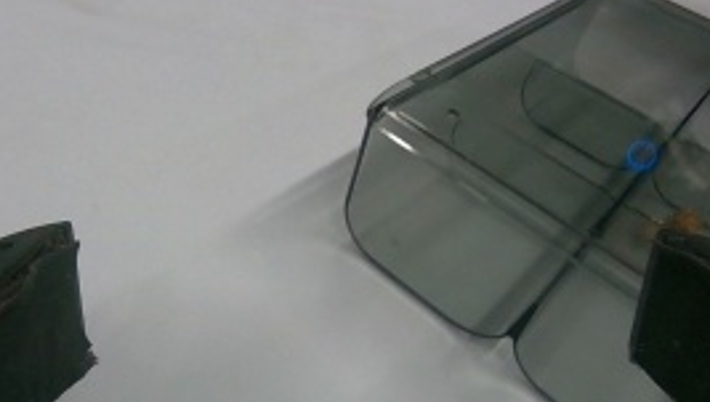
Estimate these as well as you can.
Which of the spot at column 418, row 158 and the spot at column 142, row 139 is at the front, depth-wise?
spot at column 418, row 158
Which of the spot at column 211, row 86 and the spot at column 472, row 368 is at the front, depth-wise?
spot at column 472, row 368
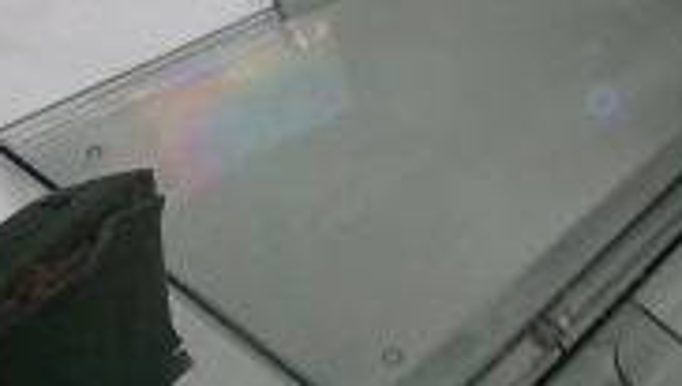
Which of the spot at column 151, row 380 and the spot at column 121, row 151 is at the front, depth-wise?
spot at column 151, row 380
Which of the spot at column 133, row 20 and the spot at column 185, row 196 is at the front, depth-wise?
spot at column 185, row 196
